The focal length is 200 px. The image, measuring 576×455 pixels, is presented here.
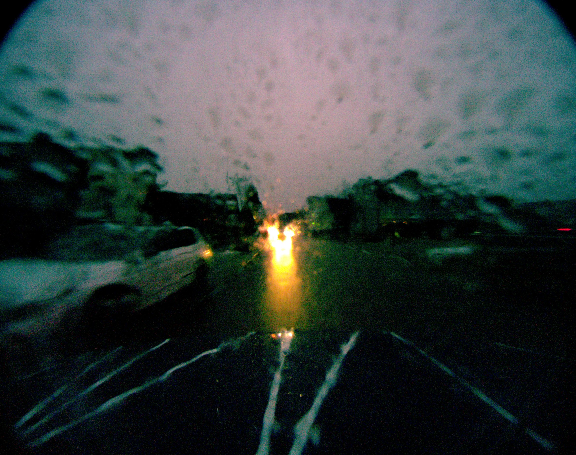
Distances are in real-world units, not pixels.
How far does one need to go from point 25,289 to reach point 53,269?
28 centimetres

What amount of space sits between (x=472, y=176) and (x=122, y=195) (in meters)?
30.0

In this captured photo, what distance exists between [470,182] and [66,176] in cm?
2840

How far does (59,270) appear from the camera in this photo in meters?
2.36

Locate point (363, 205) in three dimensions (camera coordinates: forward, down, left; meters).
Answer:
(38.69, -4.71, -14.23)

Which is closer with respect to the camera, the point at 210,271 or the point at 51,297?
the point at 51,297

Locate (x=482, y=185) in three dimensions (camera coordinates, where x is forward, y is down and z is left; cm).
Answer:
(1097, -238, -1047)

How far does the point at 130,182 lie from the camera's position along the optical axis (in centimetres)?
2300

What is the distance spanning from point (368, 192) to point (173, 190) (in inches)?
1369

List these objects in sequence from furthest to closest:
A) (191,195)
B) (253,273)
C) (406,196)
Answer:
(191,195) > (406,196) > (253,273)

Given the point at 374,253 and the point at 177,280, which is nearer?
the point at 177,280

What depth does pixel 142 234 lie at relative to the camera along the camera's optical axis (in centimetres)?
355

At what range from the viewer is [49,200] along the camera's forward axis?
10.1 metres

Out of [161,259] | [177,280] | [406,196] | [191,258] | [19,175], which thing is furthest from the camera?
[406,196]

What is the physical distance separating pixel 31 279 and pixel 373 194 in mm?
39035

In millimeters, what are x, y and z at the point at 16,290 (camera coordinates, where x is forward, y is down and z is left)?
(2183, 657, 2948)

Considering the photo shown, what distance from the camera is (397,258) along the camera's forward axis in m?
9.39

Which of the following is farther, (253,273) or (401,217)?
(401,217)

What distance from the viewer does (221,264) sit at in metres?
9.15

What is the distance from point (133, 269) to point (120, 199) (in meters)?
24.3

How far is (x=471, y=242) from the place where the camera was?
6318 millimetres

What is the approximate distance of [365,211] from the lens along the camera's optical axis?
38.7m

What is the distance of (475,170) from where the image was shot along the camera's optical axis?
1104 cm
